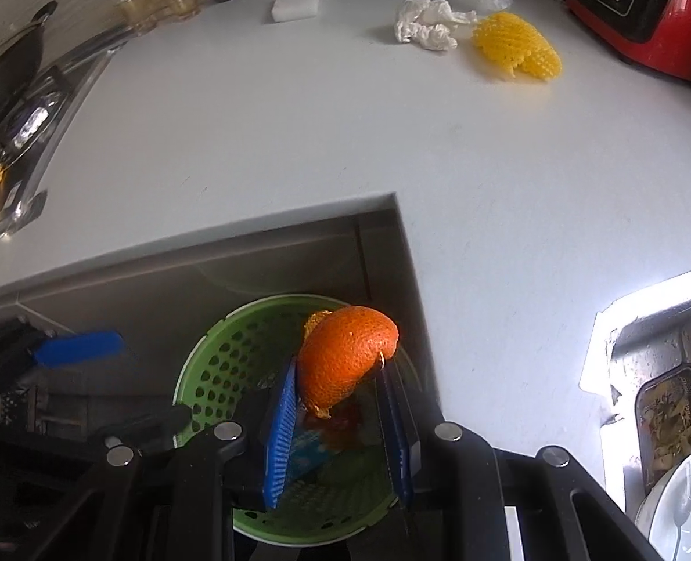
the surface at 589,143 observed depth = 239 mm.
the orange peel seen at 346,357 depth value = 111 mm.
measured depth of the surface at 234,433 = 74 mm.
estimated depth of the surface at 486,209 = 223 mm.
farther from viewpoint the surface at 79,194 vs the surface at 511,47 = The surface at 79,194.
